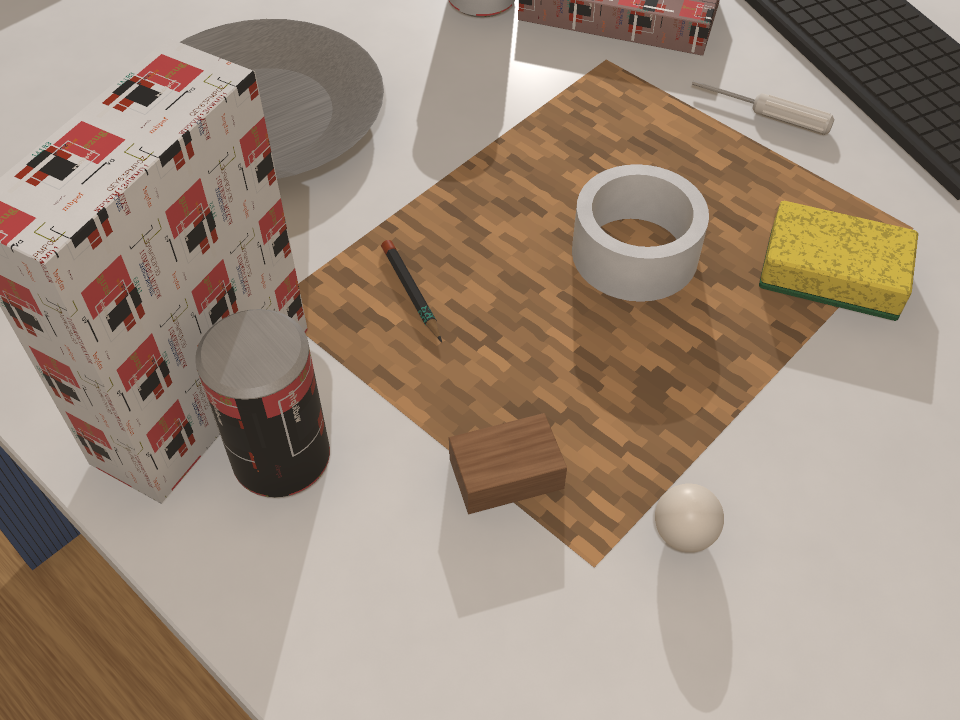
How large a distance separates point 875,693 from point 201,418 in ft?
1.476

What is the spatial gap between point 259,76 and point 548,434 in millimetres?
469

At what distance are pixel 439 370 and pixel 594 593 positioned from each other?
0.199m

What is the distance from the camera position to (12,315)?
22.51 inches

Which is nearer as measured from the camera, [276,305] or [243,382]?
[243,382]

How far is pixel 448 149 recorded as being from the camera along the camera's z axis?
894mm

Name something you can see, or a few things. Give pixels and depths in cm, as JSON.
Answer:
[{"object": "ball", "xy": [689, 517], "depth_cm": 63.7}, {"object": "sponge", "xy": [840, 260], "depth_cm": 77.4}]

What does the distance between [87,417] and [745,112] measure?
24.04 inches

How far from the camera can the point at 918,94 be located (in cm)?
91.5

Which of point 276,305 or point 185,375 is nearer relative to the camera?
point 185,375

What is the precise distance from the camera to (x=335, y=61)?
3.097ft

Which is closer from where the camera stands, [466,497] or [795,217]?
[466,497]

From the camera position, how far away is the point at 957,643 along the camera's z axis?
63.2 cm

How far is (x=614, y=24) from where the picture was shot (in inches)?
38.39

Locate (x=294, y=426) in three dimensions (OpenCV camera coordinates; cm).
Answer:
(-11.2, 4.0, 63.2)

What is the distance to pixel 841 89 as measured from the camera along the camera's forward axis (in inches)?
36.99

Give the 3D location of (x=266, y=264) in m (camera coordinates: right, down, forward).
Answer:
(-0.139, -0.062, 0.683)

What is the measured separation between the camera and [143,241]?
559 mm
